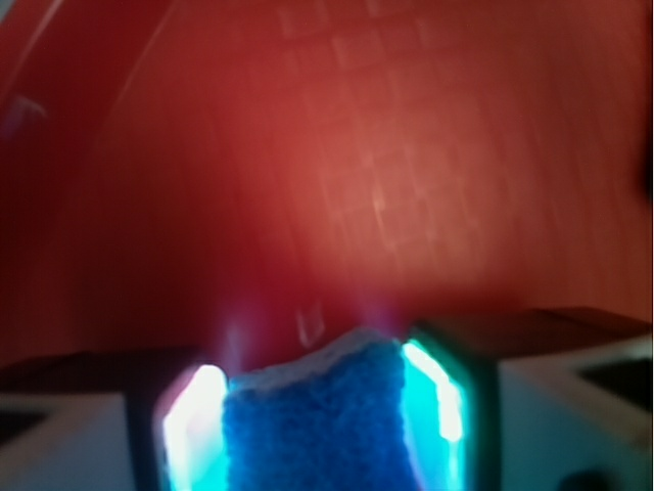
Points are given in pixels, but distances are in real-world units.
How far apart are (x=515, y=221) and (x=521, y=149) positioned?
1.5cm

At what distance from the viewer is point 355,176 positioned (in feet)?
0.233

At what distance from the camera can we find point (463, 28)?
6.7cm

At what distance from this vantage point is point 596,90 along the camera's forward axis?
6.8cm

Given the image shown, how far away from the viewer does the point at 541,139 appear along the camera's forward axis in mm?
70

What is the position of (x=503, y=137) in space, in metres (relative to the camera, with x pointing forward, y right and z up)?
(0.070, 0.041, 0.024)

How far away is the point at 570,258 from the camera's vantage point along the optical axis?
0.072m

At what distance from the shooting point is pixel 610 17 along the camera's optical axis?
0.066 m

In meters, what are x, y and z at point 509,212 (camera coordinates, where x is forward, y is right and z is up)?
(0.071, 0.043, 0.008)

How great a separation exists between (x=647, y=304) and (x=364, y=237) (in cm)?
7.2

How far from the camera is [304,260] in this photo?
7.2 cm

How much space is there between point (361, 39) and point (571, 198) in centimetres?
5.7

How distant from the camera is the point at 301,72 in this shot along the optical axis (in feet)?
0.225

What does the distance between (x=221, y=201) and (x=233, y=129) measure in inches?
0.59

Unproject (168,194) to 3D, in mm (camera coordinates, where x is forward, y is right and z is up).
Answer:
(71, -30, 12)

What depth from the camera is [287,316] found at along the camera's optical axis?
7.3 cm

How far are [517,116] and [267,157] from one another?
0.054 meters

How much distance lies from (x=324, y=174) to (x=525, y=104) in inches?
1.81
